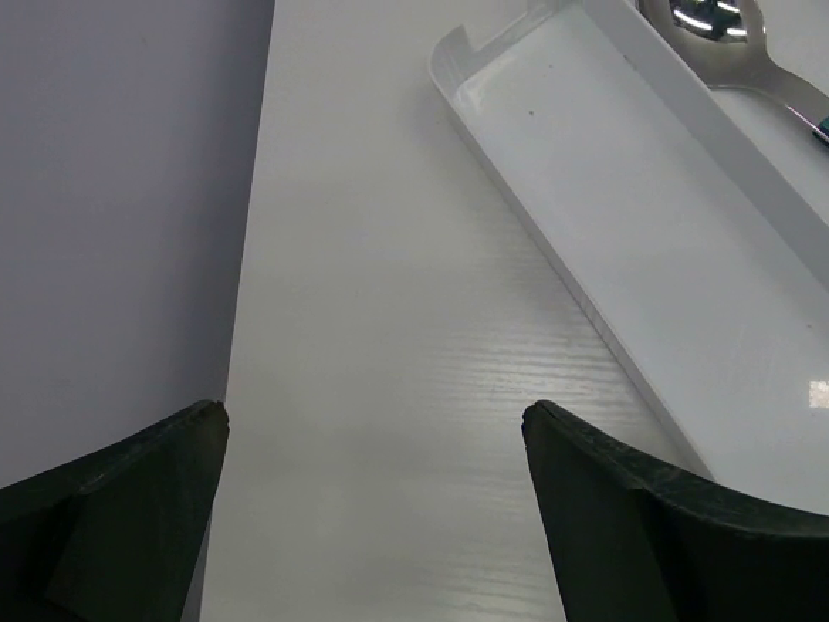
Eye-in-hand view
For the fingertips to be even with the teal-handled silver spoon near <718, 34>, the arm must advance 15.5 centimeters.
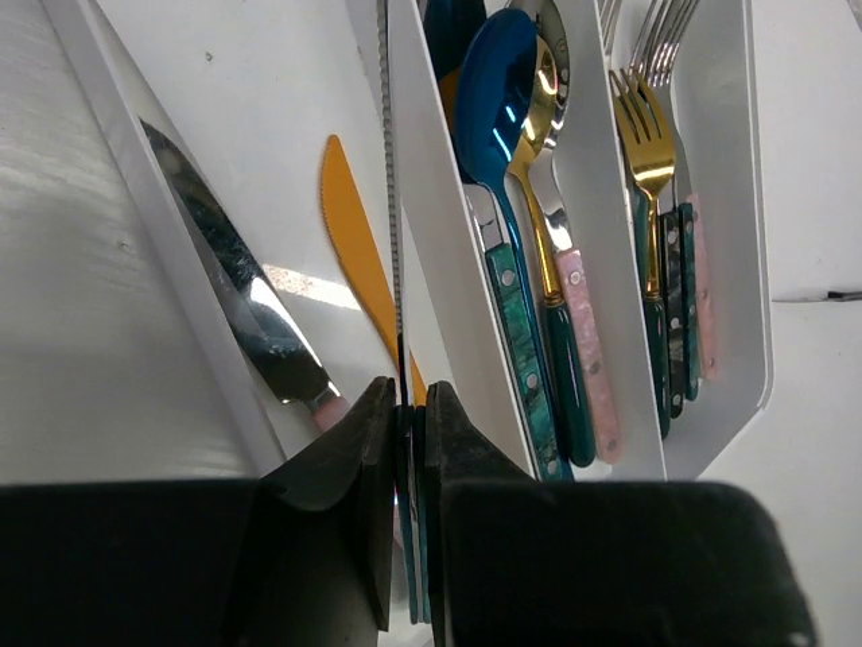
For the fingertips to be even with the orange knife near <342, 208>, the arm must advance 5.2 centimeters.
